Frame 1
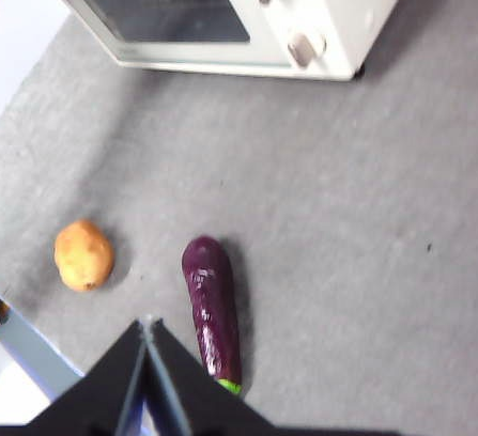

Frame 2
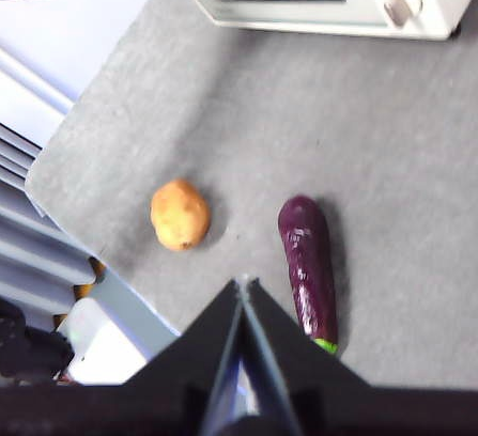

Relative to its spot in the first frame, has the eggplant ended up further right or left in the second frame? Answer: right
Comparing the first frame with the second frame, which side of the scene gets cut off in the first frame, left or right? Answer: left
